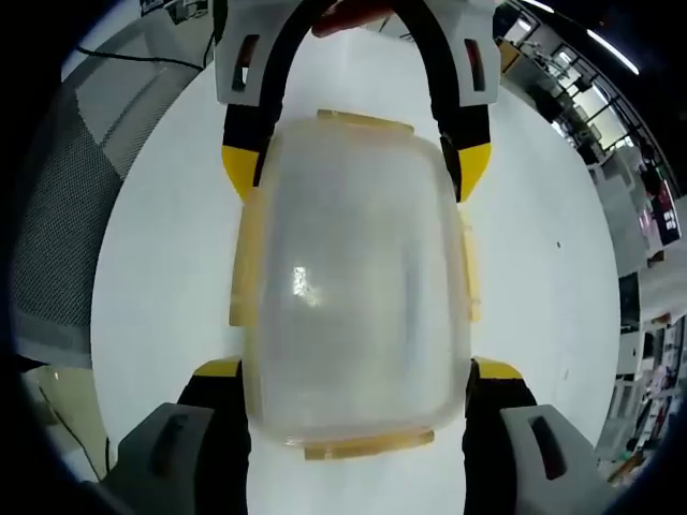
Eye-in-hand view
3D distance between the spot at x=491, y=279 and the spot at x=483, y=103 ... 6.8 inches
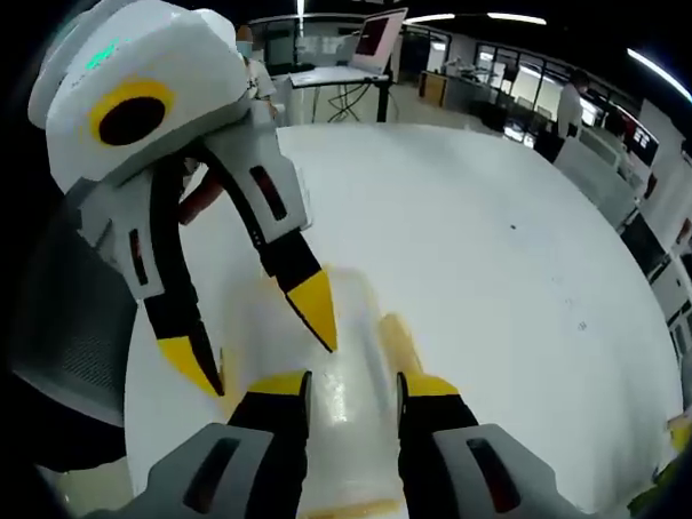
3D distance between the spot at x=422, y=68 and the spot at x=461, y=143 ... 203.4 inches
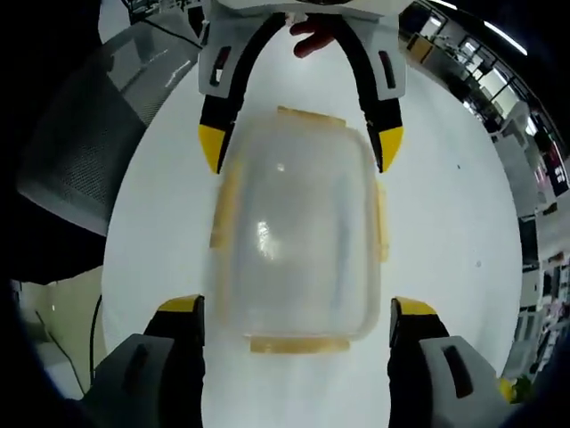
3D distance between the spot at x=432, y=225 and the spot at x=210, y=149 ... 11.4 inches
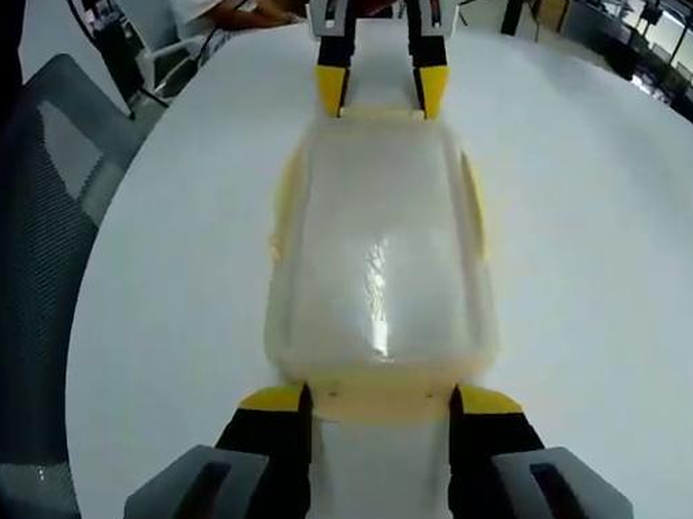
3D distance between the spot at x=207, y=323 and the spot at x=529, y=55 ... 19.9 inches
